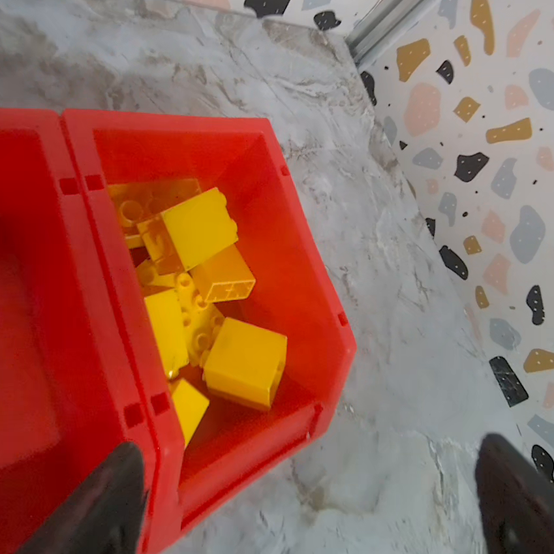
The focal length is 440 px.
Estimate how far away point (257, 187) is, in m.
0.275
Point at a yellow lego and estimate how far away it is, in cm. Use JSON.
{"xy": [245, 364], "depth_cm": 24.3}
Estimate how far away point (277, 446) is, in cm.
24.3
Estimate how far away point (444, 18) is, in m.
0.530
